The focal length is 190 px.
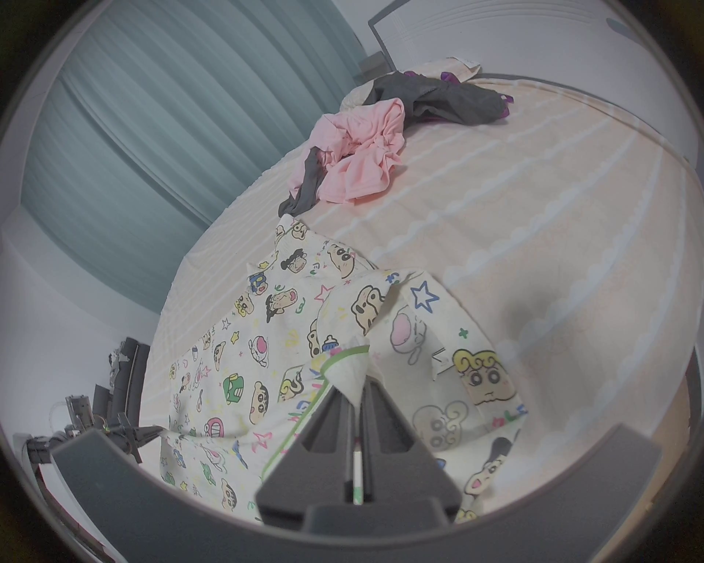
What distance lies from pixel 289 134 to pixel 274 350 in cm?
147.6

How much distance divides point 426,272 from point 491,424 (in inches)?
5.38

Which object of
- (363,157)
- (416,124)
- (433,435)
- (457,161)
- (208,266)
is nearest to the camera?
(433,435)

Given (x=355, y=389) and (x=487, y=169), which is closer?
(x=355, y=389)

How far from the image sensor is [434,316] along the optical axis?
0.149m

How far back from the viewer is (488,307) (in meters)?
0.133

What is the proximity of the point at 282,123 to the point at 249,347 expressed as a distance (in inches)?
57.53

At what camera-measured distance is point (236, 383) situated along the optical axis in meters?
0.217

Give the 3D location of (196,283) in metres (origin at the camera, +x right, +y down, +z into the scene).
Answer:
(-0.573, 0.008, 0.579)

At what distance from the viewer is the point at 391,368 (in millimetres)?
148

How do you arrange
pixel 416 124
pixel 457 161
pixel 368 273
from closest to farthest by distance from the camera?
pixel 368 273, pixel 457 161, pixel 416 124

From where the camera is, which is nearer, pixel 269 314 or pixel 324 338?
pixel 324 338

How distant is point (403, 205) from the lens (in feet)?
0.784

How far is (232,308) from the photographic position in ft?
1.072

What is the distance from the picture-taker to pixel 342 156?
0.347 m

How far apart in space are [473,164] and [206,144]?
1.598m

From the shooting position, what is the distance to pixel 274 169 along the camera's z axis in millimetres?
830

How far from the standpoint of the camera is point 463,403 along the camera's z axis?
0.109 meters

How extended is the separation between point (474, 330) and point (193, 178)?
5.814 feet

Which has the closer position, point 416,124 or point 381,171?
point 381,171

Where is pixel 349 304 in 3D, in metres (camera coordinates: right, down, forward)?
(-0.002, 0.023, 0.189)

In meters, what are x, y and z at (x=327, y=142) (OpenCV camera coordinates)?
(-0.046, -0.272, 0.318)

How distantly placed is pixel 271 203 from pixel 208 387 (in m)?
0.512
